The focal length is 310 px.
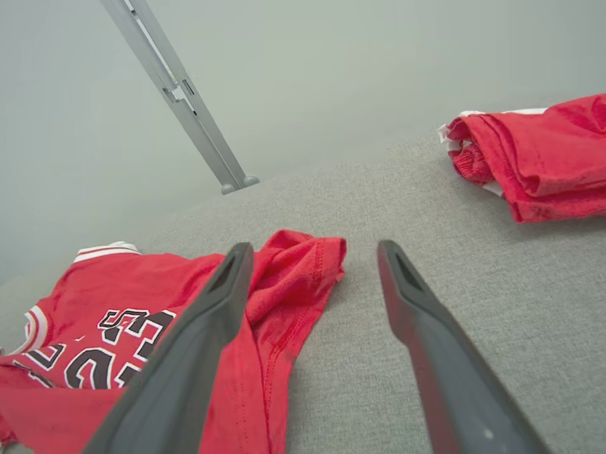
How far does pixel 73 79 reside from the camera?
2.221 ft

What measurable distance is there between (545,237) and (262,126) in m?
0.64

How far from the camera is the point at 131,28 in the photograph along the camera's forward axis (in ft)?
2.04

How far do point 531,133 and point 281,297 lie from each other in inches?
9.19

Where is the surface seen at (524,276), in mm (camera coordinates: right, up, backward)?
(150, -34, -207)

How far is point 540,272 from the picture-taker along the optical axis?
205 millimetres

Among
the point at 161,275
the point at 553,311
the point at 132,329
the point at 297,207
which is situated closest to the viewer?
the point at 553,311

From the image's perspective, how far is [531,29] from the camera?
2.049ft

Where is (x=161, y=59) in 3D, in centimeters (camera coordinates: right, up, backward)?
(-30.3, 36.2, -66.0)

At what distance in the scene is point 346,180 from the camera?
38.2cm

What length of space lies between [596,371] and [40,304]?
0.54 meters

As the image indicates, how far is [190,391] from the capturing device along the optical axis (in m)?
0.06

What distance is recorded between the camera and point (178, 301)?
29.8 centimetres

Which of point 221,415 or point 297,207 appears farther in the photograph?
point 297,207

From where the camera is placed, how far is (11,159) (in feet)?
2.58

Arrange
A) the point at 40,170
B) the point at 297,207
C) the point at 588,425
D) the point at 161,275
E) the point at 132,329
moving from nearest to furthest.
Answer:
the point at 588,425 → the point at 132,329 → the point at 161,275 → the point at 297,207 → the point at 40,170

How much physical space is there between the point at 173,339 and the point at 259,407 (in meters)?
0.15

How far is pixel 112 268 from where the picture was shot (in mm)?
360

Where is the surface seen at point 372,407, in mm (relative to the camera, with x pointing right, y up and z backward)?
(42, -109, -186)

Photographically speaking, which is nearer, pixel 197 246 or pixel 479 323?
pixel 479 323

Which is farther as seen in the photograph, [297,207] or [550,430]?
[297,207]

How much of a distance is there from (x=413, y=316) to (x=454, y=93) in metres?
0.78

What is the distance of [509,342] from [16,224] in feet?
4.03
